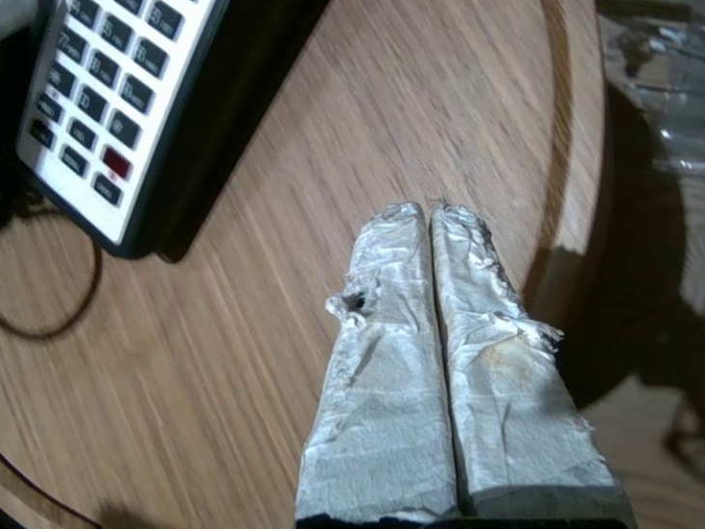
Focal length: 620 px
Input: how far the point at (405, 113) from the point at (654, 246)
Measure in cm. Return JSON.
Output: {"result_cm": 62.6}
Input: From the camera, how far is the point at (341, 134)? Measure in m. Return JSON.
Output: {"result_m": 0.244}
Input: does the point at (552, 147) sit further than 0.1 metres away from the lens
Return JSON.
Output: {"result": true}
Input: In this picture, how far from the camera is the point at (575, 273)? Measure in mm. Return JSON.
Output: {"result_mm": 202}
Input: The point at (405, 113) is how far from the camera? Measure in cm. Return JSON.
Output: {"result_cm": 23.2}
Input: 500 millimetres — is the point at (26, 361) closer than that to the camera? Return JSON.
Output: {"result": true}
